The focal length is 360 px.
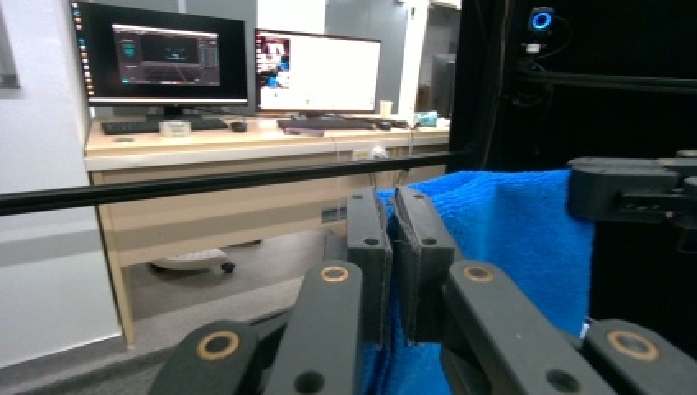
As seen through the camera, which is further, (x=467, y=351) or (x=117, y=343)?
(x=117, y=343)

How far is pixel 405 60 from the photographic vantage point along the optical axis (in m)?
5.155

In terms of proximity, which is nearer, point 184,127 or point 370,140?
point 184,127

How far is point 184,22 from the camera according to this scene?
1.405 meters

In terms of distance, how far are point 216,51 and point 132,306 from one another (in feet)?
3.711

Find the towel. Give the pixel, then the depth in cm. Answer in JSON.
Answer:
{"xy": [500, 239], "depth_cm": 16.3}

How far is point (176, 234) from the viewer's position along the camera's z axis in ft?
4.222

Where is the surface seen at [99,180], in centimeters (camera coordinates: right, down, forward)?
(-75.8, -5.3, 107.5)

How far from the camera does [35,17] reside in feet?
2.968

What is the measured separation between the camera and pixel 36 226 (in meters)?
1.023

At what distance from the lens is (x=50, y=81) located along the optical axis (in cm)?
94.7

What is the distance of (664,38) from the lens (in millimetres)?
1036

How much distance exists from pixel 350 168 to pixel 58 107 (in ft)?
2.759

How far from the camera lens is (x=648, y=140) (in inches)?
43.53

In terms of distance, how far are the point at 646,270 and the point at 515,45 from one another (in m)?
0.903

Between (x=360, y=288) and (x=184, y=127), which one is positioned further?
(x=184, y=127)

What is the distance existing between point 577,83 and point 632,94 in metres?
0.161

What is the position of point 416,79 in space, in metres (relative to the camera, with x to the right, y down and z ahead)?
(1.012, -1.763, 5.332)
